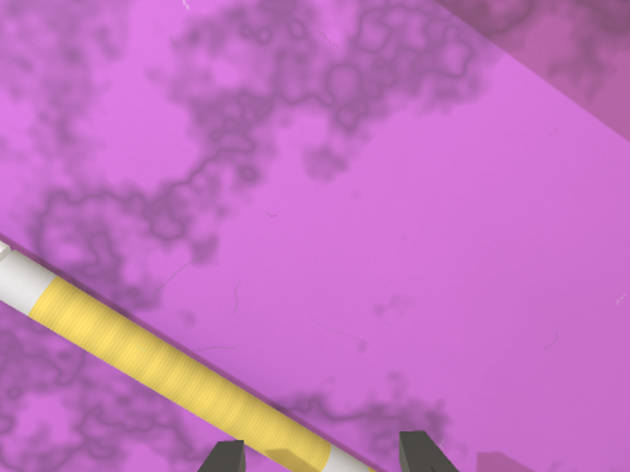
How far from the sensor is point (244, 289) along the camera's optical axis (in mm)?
110

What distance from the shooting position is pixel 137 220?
10.6 centimetres

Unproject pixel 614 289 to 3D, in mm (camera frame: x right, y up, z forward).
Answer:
(56, -10, 114)

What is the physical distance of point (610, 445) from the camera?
4.84 inches

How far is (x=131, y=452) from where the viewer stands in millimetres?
118

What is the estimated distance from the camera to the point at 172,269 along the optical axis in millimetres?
109

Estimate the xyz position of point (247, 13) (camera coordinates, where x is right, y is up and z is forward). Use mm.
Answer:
(-11, 35, 98)

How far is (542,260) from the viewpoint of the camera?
0.112 m

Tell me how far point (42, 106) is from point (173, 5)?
1.05 inches

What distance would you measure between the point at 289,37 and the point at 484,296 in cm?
5.7

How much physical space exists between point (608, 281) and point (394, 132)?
5.0cm

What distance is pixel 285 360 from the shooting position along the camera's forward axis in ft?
0.375

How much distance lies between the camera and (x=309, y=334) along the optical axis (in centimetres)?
11.3
